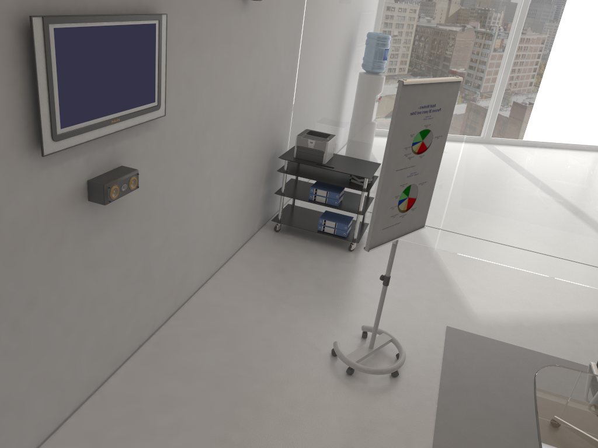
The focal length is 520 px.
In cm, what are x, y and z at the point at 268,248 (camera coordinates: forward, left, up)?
(532, 32, -26)

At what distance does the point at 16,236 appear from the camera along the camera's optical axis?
2.35m

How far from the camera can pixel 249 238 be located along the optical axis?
215 inches

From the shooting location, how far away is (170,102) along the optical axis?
3.31m

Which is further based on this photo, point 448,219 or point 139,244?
point 448,219

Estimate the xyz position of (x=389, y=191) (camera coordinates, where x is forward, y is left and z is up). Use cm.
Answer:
(317, -56, 20)

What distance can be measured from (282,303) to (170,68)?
216 cm

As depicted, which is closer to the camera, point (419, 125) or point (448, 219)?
point (419, 125)

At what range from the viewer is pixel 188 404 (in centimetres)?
329

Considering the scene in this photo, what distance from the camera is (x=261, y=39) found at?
176 inches

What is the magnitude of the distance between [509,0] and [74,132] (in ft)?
13.4

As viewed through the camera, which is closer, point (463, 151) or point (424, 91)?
point (424, 91)

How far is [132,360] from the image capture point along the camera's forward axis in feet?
11.8

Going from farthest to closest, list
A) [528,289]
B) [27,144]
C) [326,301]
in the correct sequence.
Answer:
[528,289]
[326,301]
[27,144]

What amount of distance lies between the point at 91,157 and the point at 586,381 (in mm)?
2930

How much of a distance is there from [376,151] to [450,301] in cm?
180

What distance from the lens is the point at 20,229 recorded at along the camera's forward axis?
92.8 inches

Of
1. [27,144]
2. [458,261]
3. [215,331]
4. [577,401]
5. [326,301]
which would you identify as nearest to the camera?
[27,144]

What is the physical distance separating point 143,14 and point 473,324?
3566mm

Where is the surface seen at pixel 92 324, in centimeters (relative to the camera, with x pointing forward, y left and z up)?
(309, 123, -60)

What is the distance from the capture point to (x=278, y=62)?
16.4 feet

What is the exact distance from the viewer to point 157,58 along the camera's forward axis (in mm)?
2968

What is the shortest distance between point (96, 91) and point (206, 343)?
204cm
